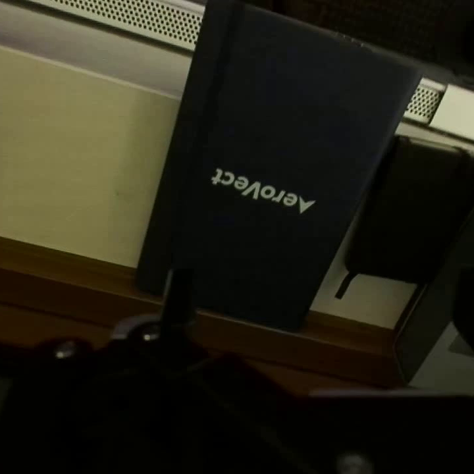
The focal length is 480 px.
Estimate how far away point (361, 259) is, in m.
0.37
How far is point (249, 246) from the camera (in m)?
0.36
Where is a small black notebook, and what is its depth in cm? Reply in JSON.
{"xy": [297, 97], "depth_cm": 31.1}
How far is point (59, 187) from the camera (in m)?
0.35
